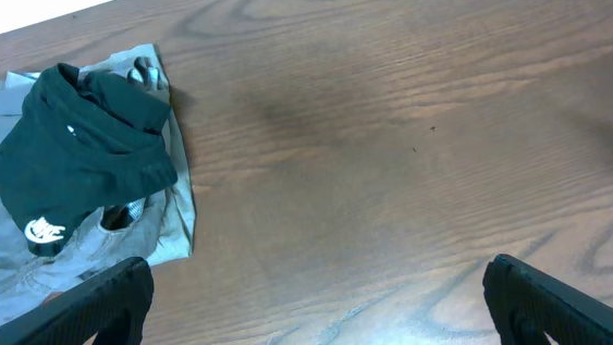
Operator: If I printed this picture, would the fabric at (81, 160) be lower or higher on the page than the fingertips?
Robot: higher
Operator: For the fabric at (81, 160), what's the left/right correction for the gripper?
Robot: 24.1 centimeters left
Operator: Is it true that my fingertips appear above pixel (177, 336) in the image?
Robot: yes
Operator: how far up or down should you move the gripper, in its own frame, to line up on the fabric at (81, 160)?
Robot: 9.4 centimeters down
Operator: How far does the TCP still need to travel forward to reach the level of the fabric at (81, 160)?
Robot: 24.2 centimeters
